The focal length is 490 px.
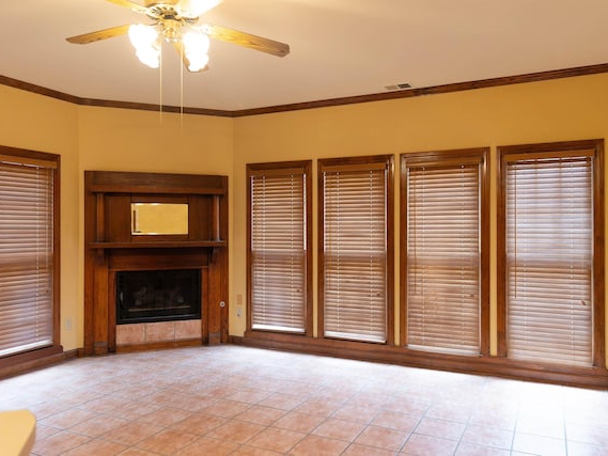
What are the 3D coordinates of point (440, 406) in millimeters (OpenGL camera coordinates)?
(1052, -1372, -3726)

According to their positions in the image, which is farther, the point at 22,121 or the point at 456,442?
the point at 22,121

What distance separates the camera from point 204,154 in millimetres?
5647

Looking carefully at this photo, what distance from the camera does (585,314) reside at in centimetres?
413

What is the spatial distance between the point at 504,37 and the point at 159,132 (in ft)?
12.1

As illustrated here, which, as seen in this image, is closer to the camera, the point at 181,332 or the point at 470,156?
the point at 470,156

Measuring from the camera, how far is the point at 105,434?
3.25 meters

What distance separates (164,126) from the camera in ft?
18.1

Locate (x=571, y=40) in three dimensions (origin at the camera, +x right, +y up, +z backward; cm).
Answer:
(194, 137, -352)

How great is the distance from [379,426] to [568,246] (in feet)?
7.54

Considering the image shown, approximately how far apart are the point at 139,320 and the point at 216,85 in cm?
268

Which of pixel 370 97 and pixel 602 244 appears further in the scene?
pixel 370 97

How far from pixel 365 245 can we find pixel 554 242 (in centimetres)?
174

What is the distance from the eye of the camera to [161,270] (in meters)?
5.52

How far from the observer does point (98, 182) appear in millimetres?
5171

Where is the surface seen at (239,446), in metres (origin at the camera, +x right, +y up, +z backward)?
(-0.40, -1.38, -3.06)

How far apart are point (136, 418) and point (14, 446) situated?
2511 mm

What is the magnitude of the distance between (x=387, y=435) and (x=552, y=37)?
3.02 meters

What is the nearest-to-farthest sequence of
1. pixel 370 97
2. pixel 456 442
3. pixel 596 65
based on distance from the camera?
pixel 456 442
pixel 596 65
pixel 370 97

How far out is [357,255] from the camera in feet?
16.6

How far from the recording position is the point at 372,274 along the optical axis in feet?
16.4

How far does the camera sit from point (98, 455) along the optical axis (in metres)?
2.95

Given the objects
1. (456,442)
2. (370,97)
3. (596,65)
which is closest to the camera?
(456,442)
